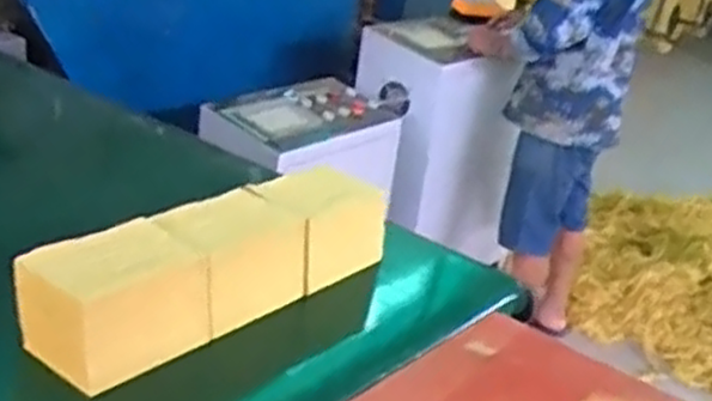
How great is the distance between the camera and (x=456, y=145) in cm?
265.8

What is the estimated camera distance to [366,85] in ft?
8.09

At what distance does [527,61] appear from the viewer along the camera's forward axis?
2.42 m

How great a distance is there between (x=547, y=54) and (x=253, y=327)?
62.44 inches

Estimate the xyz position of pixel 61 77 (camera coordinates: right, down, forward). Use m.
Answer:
(-0.712, -0.299, 2.119)

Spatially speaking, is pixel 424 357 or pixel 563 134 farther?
pixel 563 134

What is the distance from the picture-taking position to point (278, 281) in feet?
3.48

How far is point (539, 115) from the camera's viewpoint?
8.058ft

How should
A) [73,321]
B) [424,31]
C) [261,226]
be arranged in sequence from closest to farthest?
1. [73,321]
2. [261,226]
3. [424,31]

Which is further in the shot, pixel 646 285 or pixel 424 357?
pixel 646 285

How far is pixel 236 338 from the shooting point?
102.5 cm

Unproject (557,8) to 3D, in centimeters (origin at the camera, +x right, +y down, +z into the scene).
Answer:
(54.2, -51.6, 232.4)

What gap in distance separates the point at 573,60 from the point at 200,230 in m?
1.62

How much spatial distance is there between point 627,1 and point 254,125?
106.4cm

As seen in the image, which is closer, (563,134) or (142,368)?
(142,368)

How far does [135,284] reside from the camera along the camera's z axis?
878 mm

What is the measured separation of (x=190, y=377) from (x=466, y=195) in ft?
5.92

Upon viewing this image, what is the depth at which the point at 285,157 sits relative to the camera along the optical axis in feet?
6.64

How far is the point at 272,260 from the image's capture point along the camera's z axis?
104.0 cm

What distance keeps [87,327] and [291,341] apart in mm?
296

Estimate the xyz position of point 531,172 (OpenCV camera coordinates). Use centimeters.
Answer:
(49.3, -7.7, 242.8)

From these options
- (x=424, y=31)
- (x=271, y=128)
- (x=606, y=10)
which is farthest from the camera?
(x=424, y=31)

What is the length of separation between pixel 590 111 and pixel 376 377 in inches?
60.27
